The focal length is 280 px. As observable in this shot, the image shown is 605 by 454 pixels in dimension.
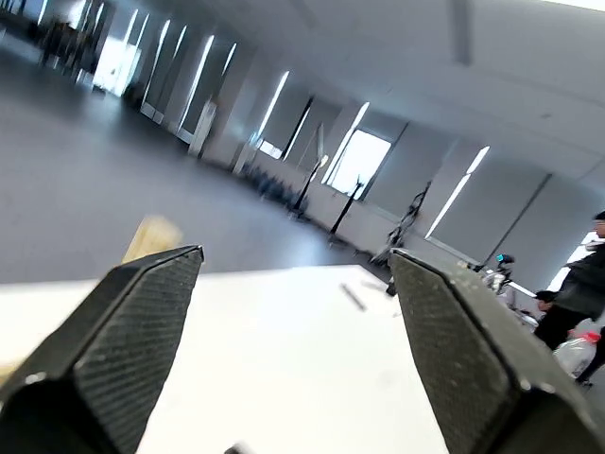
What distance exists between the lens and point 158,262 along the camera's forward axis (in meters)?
0.074

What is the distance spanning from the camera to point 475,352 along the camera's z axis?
0.055 meters

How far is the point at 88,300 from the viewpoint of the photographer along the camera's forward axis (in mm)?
62

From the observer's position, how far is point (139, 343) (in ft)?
0.214

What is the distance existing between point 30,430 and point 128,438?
1.9 centimetres

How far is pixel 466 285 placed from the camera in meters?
0.066

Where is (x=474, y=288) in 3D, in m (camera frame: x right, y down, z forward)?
(0.039, 0.011, 0.066)

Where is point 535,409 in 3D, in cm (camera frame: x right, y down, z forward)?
(3.7, 2.7, 4.5)

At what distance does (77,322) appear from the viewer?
2.24 inches

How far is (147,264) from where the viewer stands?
0.238 ft

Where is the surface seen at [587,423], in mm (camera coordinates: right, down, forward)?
(40, 26, 40)

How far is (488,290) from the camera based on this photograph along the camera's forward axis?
0.218 ft

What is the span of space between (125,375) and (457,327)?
7.1 centimetres

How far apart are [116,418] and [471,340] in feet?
0.239

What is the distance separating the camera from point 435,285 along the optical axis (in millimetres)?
70
